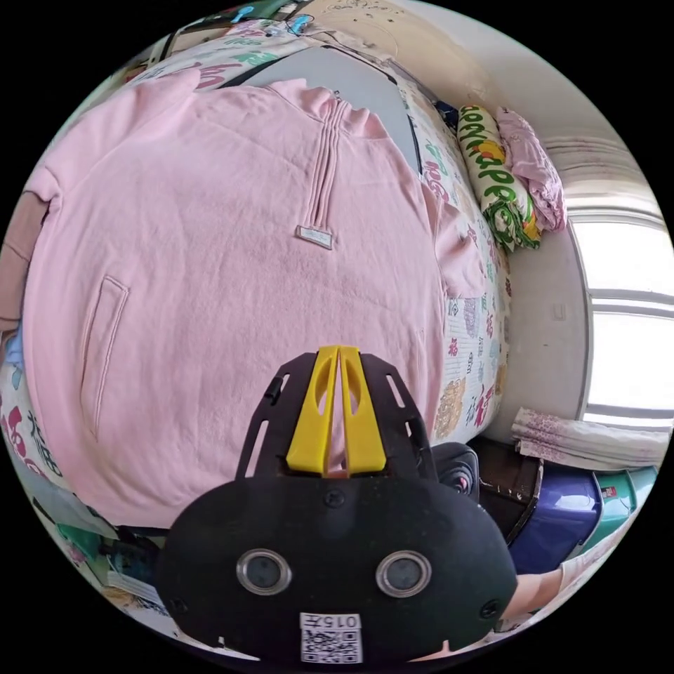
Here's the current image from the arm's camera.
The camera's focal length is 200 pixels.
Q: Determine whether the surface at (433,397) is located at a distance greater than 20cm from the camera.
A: Yes
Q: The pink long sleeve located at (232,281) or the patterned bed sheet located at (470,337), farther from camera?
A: patterned bed sheet
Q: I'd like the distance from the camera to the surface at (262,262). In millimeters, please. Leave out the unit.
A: 159
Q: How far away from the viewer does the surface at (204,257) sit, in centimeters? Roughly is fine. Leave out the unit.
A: 13
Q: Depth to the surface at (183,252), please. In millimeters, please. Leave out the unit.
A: 120
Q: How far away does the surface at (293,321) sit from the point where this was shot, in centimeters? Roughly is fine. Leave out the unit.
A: 18
